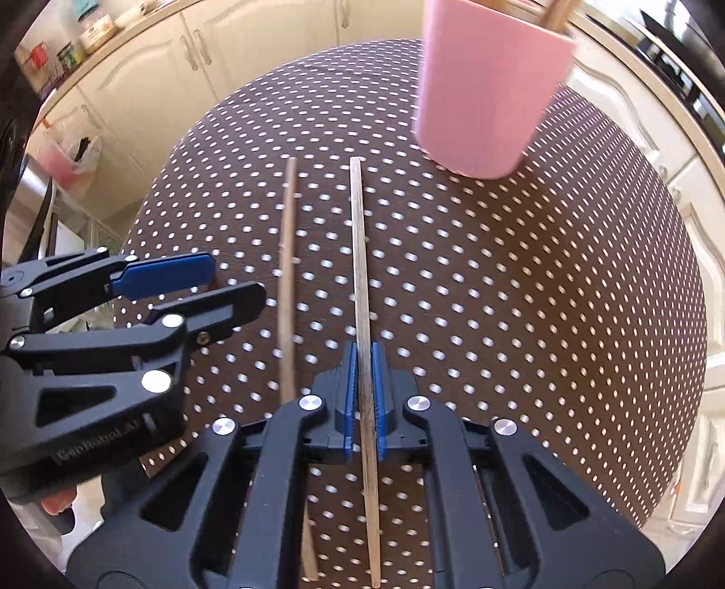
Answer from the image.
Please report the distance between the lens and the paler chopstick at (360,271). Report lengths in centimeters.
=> The depth is 13 cm.
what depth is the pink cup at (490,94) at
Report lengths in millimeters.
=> Depth: 97 mm.
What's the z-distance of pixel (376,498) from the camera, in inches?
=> 4 in or so.
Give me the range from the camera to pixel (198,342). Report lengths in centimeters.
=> 9 cm from the camera.
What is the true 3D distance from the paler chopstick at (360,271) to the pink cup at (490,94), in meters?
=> That's roughly 0.10 m.
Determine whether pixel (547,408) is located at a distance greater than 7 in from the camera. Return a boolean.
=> false
